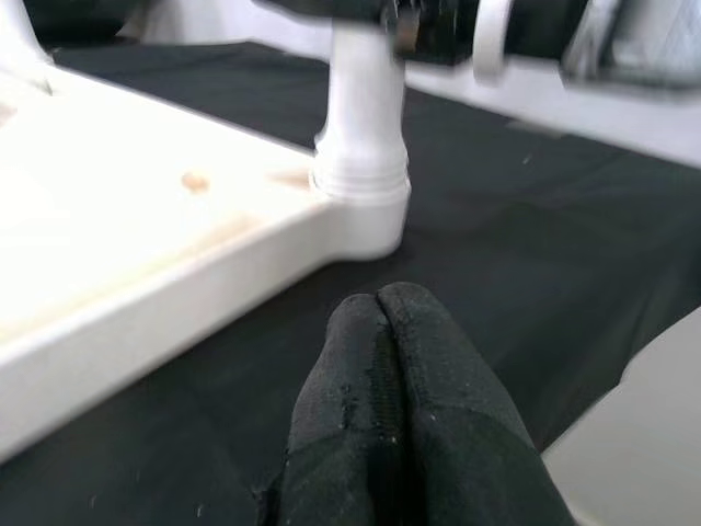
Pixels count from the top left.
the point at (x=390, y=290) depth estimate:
0.090 m
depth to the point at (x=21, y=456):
0.174 m
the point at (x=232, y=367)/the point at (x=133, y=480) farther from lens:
the point at (x=232, y=367)
